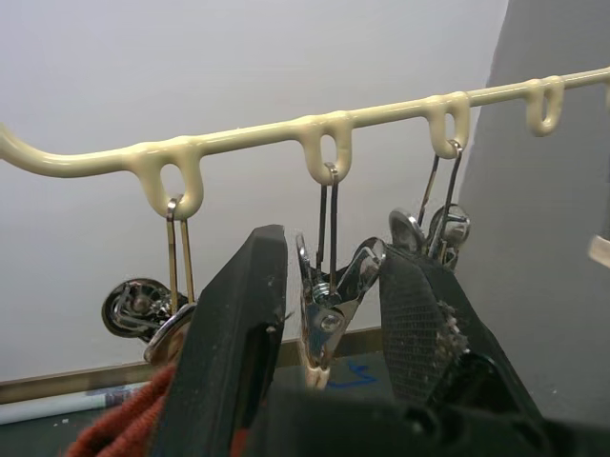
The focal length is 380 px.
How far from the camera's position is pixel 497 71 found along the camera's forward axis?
2.701 ft

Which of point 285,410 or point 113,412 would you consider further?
point 113,412

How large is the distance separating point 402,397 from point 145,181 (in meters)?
0.075

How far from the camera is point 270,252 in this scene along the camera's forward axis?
8.3 cm

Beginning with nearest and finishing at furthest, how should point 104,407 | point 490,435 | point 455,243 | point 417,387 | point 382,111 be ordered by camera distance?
point 490,435
point 417,387
point 382,111
point 455,243
point 104,407

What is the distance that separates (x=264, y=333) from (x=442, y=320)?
1.27 inches

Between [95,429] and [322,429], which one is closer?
[322,429]

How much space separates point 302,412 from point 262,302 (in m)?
0.024

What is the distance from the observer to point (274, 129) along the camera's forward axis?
0.335 feet

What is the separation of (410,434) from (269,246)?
0.050 m

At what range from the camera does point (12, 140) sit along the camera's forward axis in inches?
4.21

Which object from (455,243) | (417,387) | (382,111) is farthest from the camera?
(455,243)

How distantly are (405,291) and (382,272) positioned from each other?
0.019 meters

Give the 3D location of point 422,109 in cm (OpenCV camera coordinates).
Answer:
(4.0, -4.1, 12.9)

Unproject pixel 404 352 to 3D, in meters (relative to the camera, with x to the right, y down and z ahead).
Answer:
(0.021, 0.027, 0.080)

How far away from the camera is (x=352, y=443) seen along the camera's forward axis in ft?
0.144

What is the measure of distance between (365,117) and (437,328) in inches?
2.74

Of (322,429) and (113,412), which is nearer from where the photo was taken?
(322,429)

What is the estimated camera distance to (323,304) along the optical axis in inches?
4.32

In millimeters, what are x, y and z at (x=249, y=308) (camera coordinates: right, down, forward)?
(-10, 14, 66)

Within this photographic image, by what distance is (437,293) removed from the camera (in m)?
0.073

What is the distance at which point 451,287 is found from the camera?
0.076 metres

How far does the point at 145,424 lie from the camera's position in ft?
0.244
